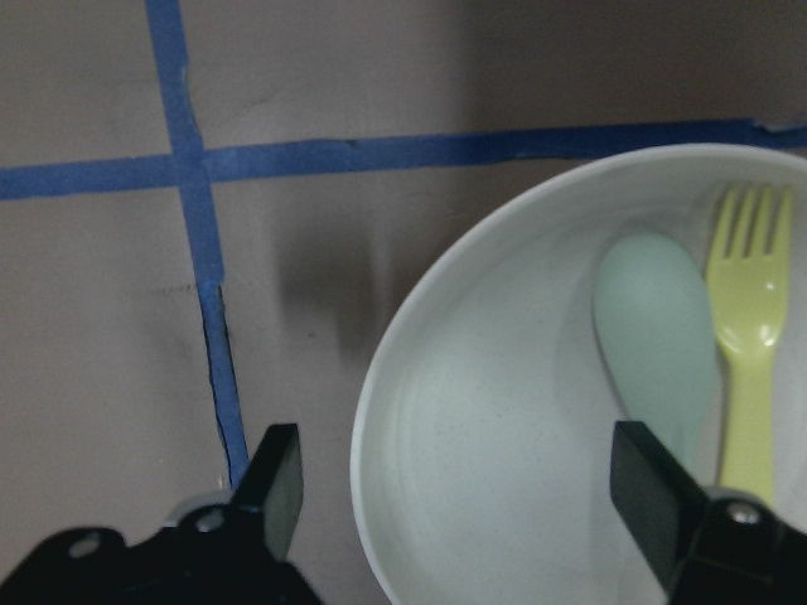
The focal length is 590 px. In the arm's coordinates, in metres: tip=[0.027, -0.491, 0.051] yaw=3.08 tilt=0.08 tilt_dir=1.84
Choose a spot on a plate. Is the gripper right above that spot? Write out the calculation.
Plate: at (488, 403)
Spot straight below the gripper: (446, 375)
Error right in the picture ≈ 0.015 m
Error up in the picture ≈ -0.012 m
Picture right, in the arm's axes = (cos(yaw), sin(yaw)) = (cos(3.08), sin(3.08)) = (-0.998, 0.062)
Picture up, in the arm's axes = (-sin(yaw), cos(yaw)) = (-0.062, -0.998)
Move = error right × picture right + error up × picture up = 0.015 × (-0.998, 0.062) + (-0.012) × (-0.062, -0.998) = (-0.014, 0.013) m
New position = tip + move = (0.027, -0.491) + (-0.014, 0.013) = (0.013, -0.478) m
Length of the move = √((-0.014)² + 0.013²) = 0.019 m
Lined up (within 0.02 m)? 0.019 < 0.02, so yes
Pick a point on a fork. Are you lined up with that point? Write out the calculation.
Fork: at (749, 257)
Spot straight below the gripper: (446, 375)
Error right in the picture ≈ 0.093 m
Error up in the picture ≈ 0.042 m
Picture right, in the arm's axes = (cos(yaw), sin(yaw)) = (cos(3.08), sin(3.08)) = (-0.998, 0.062)
Picture up, in the arm's axes = (-sin(yaw), cos(yaw)) = (-0.062, -0.998)
Move = error right × picture right + error up × picture up = 0.093 × (-0.998, 0.062) + 0.042 × (-0.062, -0.998) = (-0.095, -0.036) m
New position = tip + move = (0.027, -0.491) + (-0.095, -0.036) = (-0.068, -0.527) m
Length of the move = √((-0.095)² + (-0.036)²) = 0.102 m
Lined up (within 0.02 m)? 0.102 ≥ 0.02, so no
